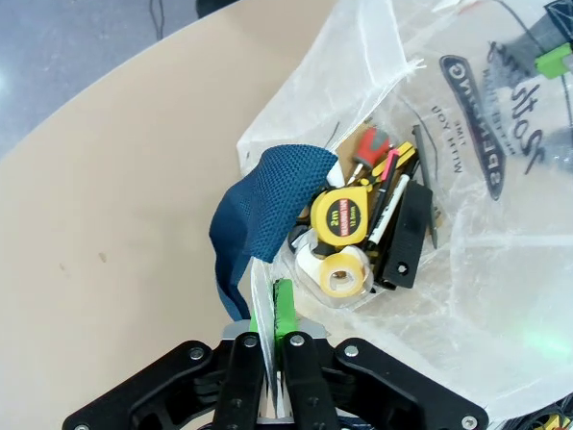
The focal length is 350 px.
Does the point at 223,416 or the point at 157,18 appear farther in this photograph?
the point at 157,18

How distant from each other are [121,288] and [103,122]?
20.0cm

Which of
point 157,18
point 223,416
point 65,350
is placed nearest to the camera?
point 223,416

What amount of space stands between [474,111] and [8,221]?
0.539 metres

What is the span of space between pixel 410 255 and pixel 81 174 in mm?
374

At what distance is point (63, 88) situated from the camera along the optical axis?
117.3 cm

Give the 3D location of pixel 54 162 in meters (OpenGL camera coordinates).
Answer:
(-0.284, 0.067, -0.359)

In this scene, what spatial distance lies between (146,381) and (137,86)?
0.385m

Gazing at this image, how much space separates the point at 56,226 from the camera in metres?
0.357

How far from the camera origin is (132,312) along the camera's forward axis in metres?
0.368

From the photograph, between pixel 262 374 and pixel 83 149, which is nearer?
pixel 262 374

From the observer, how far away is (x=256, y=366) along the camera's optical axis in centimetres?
9.6

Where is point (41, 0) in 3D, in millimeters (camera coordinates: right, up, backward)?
(-1144, 1034, -1129)

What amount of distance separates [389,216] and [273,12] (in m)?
0.302

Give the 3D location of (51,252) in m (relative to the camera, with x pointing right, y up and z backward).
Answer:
(-0.284, -0.044, -0.354)

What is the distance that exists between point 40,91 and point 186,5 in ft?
2.391

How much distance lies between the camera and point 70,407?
13.52 inches

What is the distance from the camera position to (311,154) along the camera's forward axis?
12.0 centimetres

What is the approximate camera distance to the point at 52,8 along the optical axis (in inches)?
45.18

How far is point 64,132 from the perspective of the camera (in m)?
0.363

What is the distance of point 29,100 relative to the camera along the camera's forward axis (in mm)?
1139

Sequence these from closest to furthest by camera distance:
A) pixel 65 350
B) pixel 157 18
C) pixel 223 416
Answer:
pixel 223 416
pixel 65 350
pixel 157 18
